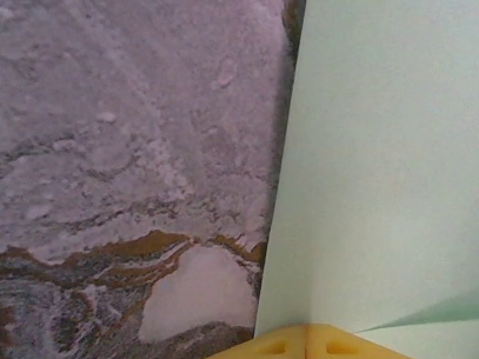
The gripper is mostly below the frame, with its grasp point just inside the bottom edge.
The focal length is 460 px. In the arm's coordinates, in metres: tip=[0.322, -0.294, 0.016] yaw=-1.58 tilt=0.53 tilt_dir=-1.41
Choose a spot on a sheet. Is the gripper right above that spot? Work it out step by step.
Sheet: pixel (456, 117)
Spot straight below the gripper: (301, 348)
Gap right in the image ≈ 0.035 m
Gap up in the image ≈ 0.043 m
Image right, in the arm's axes = (cos(yaw), sin(yaw)) = (cos(-1.58), sin(-1.58)) = (-0.009, -1.000)
Image up, in the arm's axes = (-sin(yaw), cos(yaw)) = (1.000, -0.009)
Move = gap right × image right + gap up × image up = 0.035 × (-0.009, -1.000) + 0.043 × (1.000, -0.009) = (0.043, -0.035) m
Goal = tip + move = (0.322, -0.294) + (0.043, -0.035) = (0.365, -0.329) m
Distance to move = √(0.043² + (-0.035)²) = 0.055 m
Lined up (within 0.02 m)? 0.055 ≥ 0.02, so no
